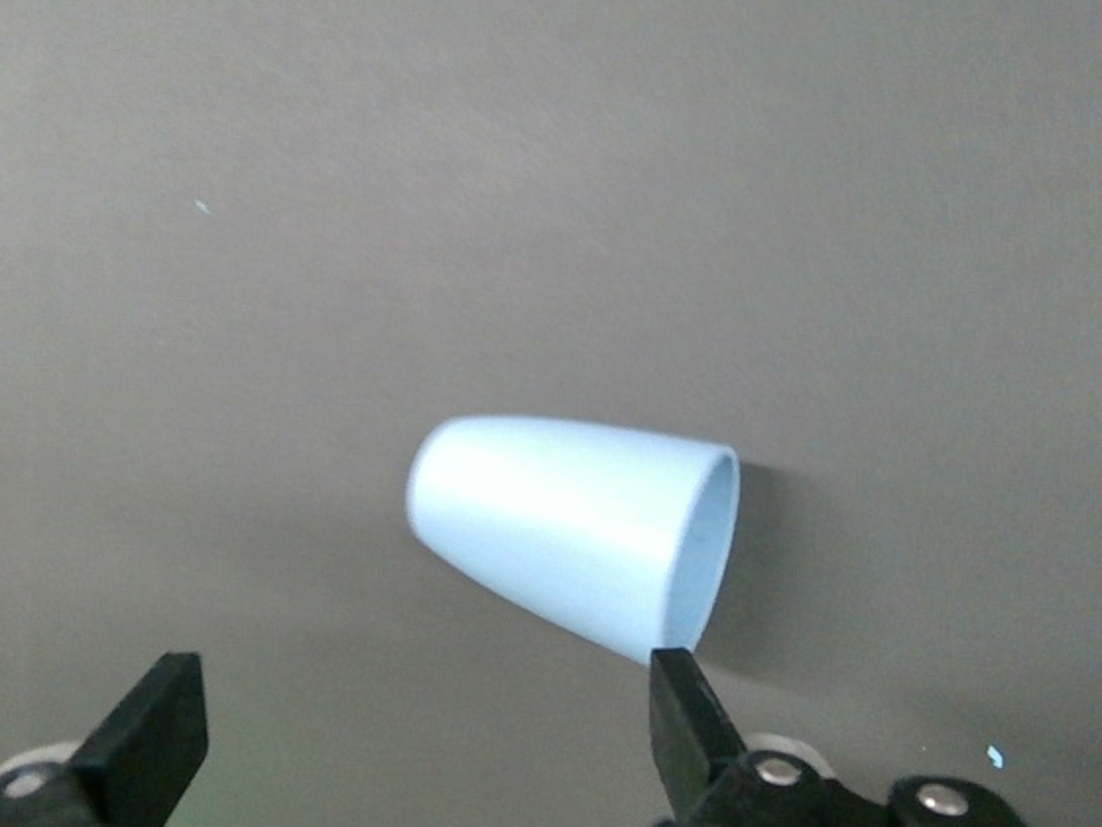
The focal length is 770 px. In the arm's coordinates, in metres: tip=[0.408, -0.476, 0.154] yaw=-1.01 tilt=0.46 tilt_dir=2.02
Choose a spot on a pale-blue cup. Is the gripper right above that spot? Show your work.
Pale-blue cup: pixel (597, 526)
Where the gripper would land: (568, 595)
Gap right in the picture ≈ 0.010 m
Gap up in the picture ≈ 0.023 m
Picture right, in the arm's axes = (cos(yaw), sin(yaw)) = (cos(-1.01), sin(-1.01)) = (0.532, -0.847)
Picture up, in the arm's axes = (-sin(yaw), cos(yaw)) = (0.847, 0.532)
Move = gap right * picture right + gap up * picture up = 0.010 * (0.532, -0.847) + 0.023 * (0.847, 0.532) = (0.025, 0.004) m
Target = tip + move = (0.408, -0.476) + (0.025, 0.004) = (0.433, -0.472) m
Length of the move = sqrt(0.025^2 + 0.004^2) = 0.025 m
Lined up (within 0.02 m)? 0.025 >= 0.02, so no
